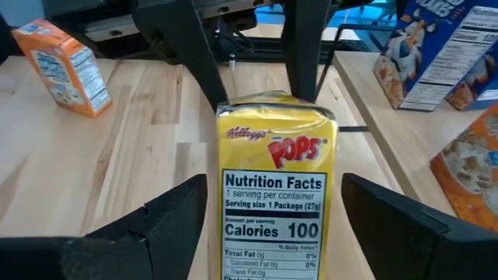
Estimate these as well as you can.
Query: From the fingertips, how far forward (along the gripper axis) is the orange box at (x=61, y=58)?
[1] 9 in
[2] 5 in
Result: [1] 9 in
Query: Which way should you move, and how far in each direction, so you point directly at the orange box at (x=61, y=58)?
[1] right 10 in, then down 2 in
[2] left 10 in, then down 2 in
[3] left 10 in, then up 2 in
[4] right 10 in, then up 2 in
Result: [3] left 10 in, then up 2 in
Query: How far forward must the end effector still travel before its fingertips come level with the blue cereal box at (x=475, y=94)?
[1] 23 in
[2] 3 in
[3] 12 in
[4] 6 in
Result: [4] 6 in
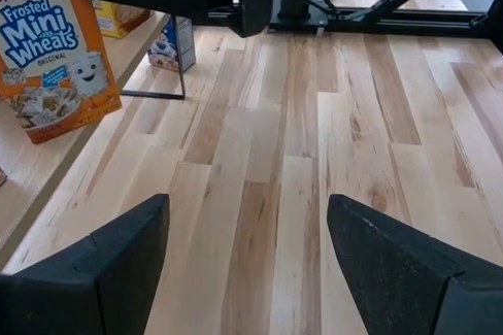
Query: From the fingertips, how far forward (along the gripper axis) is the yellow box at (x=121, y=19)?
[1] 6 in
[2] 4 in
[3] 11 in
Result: [3] 11 in
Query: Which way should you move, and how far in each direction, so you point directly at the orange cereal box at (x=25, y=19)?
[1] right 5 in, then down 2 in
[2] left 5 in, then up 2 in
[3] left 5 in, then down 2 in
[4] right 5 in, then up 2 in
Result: [2] left 5 in, then up 2 in
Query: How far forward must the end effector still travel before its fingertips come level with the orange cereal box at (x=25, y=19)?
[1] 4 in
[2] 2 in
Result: [1] 4 in
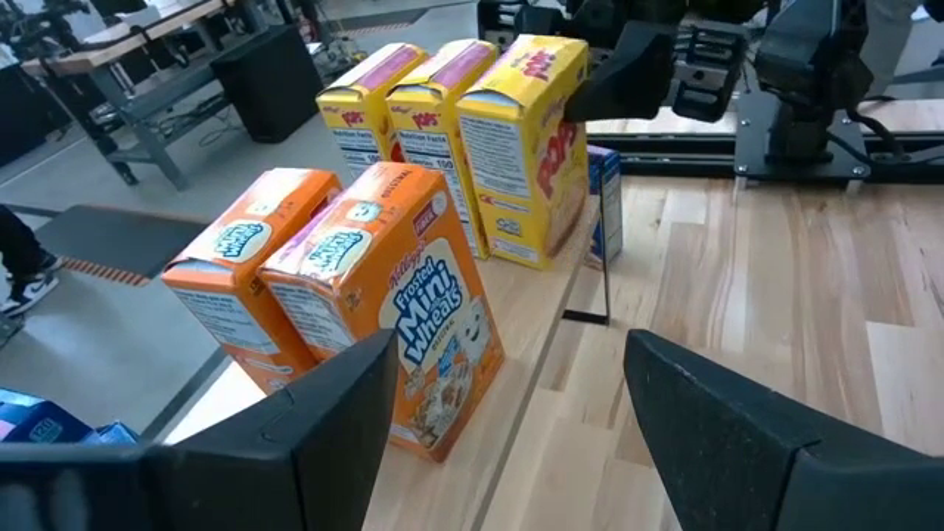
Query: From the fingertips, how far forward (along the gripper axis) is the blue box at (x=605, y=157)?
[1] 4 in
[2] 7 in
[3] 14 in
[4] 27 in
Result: [3] 14 in
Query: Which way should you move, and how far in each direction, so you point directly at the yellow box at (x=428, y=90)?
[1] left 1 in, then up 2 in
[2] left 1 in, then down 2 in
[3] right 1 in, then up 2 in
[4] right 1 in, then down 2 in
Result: [1] left 1 in, then up 2 in
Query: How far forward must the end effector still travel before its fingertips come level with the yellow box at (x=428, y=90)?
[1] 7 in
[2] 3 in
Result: [1] 7 in
